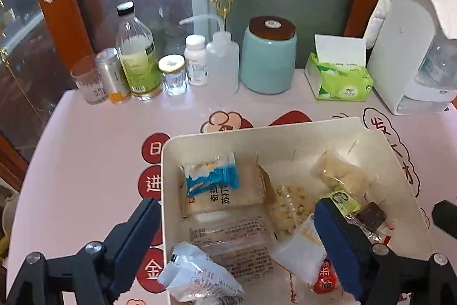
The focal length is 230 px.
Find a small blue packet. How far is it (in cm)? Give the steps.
Position in the image: (217, 172)
Endpoints: (185, 179), (236, 169)
Apparent size = sqrt((236 - 185)^2 + (179 - 169)^2) = 52 px
Actual size ≈ 7.2 cm
Depth = focal length * actual size / apparent size = 230 * 7.2 / 52 = 31.8 cm
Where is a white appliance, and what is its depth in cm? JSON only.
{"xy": [420, 68], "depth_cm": 32.3}
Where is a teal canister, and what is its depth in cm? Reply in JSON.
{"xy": [270, 37], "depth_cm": 37.5}
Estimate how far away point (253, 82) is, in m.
0.451
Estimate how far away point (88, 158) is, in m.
0.368
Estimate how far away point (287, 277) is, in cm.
25.9
